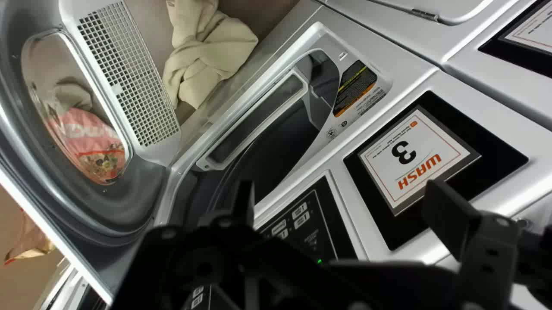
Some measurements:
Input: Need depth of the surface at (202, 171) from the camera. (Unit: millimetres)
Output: 946 millimetres
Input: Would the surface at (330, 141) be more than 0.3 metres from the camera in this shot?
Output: yes
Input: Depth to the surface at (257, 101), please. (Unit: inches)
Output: 33.6 inches
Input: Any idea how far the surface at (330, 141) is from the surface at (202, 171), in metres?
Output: 0.613 metres
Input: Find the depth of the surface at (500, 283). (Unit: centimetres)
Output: 8.1 centimetres
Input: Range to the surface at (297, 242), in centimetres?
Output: 33.9 centimetres
